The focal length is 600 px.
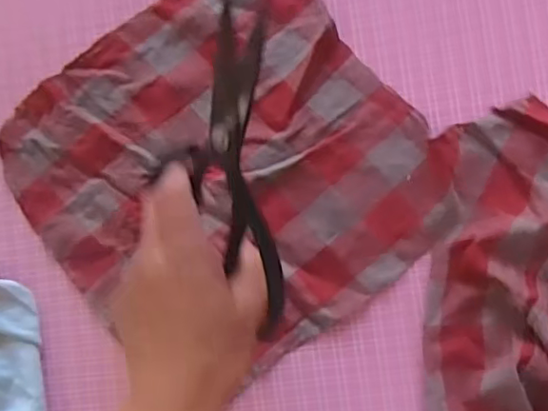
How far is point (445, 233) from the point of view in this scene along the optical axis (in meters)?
0.437

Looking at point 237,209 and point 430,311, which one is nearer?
point 237,209

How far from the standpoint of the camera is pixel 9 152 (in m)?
0.467

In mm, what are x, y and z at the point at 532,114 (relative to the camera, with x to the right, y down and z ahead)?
(182, -64, 426)

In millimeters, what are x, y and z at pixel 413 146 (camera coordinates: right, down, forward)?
(102, -43, 442)

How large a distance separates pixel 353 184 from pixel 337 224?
32mm

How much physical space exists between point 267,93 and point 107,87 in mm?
124

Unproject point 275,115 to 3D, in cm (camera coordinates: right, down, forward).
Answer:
(0.1, -6.7, 44.8)

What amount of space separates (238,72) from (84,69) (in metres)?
0.222

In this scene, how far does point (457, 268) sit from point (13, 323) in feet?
1.080

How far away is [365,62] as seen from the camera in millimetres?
448

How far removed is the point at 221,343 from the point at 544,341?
226mm

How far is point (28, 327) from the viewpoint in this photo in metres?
0.453

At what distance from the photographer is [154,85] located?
45.7cm

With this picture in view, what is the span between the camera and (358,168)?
1.427ft

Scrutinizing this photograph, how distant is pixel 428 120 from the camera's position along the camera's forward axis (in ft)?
1.443

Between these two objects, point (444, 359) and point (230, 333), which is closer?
point (230, 333)

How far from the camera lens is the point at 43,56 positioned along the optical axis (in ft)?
1.537

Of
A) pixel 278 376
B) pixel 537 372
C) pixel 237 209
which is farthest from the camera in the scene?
pixel 278 376

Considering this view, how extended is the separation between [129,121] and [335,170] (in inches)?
6.30

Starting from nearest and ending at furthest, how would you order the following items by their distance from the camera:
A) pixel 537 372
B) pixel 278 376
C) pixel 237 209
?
1. pixel 237 209
2. pixel 537 372
3. pixel 278 376

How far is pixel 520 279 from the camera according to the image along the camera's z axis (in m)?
0.419

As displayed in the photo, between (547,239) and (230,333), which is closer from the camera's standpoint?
(230,333)
